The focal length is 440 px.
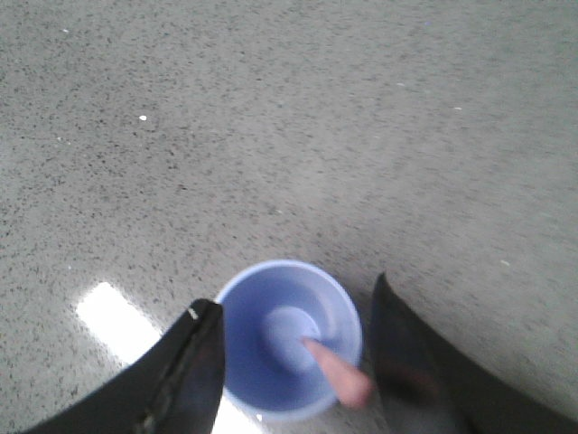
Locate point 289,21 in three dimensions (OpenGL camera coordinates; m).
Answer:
(0.003, 0.170, -0.412)

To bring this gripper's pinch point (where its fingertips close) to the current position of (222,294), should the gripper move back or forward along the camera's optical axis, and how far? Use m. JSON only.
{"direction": "forward", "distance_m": 0.110}

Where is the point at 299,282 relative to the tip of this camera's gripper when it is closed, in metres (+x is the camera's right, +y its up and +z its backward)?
(0.005, -0.012, -0.142)

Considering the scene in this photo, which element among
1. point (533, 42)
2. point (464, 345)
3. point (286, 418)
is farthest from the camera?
point (533, 42)

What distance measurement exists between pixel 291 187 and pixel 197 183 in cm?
7.7

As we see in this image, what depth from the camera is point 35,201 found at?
35.9 cm

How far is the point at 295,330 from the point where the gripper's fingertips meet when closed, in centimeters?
21.4

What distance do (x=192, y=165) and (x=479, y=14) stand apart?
0.294 metres

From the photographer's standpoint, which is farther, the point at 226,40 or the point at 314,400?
the point at 226,40

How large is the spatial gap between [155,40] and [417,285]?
0.310m

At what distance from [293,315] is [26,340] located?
7.68 inches

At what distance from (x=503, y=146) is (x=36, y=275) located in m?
0.385

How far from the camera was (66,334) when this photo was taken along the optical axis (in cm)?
32.7

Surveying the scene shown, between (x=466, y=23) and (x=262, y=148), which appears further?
(x=466, y=23)

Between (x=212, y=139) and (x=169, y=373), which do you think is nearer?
(x=169, y=373)

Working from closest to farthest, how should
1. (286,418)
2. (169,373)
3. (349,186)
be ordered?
(169,373) → (286,418) → (349,186)

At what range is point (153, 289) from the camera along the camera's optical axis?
33.7 cm

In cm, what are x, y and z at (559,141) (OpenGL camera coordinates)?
(22.7, 5.4, -37.3)

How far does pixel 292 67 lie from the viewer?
15.61 inches

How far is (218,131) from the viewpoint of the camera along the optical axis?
0.377 m

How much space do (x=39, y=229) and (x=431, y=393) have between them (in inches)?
13.95

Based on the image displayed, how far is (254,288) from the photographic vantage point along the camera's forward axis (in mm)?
253

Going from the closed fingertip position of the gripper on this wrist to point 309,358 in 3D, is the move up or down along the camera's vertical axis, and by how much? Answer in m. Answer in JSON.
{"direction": "down", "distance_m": 0.075}

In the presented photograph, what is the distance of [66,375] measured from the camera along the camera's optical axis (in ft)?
1.045

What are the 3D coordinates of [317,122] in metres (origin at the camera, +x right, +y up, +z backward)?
(0.027, 0.072, -0.380)

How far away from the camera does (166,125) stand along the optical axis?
0.380m

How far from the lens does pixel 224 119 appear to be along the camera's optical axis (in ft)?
1.249
